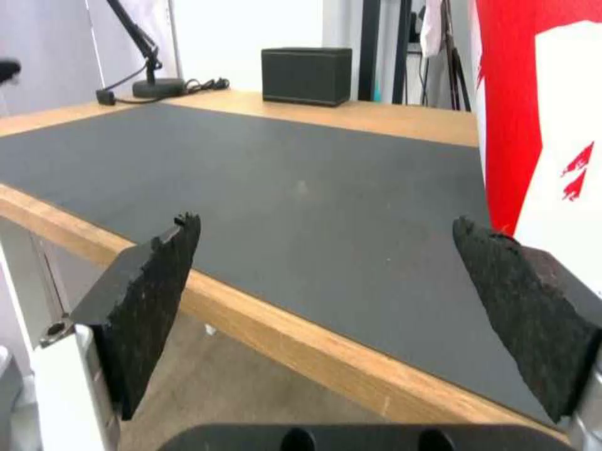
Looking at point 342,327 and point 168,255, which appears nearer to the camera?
point 168,255

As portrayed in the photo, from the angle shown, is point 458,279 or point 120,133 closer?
point 458,279

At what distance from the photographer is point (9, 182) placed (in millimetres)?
423

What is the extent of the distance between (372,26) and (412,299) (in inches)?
31.31

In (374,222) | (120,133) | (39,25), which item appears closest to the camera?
(374,222)

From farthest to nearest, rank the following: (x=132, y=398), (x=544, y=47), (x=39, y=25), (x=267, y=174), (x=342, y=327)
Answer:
(x=39, y=25) > (x=267, y=174) > (x=342, y=327) > (x=544, y=47) > (x=132, y=398)

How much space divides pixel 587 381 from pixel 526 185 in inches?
5.24

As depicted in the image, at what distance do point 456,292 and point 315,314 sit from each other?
118 mm

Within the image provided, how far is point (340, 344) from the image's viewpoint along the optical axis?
210 millimetres

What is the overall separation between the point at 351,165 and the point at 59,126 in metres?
0.609

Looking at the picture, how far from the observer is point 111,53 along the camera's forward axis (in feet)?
3.679

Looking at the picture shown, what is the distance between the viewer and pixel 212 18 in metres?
0.948

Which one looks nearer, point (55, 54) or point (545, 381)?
point (545, 381)

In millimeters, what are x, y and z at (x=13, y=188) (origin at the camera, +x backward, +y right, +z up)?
(-411, -394, 40)

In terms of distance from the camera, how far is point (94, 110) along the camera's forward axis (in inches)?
28.90

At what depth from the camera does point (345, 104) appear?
773 millimetres

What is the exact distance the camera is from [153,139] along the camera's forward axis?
0.557 m

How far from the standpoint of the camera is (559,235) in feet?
0.558

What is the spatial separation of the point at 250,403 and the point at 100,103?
2.814 feet

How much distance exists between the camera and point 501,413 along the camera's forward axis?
0.543 feet

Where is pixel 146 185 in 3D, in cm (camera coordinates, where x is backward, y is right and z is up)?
(-41.0, -21.0, 4.1)

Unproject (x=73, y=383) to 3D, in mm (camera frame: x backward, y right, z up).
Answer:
(-63, -48, -25)

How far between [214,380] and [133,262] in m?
1.202
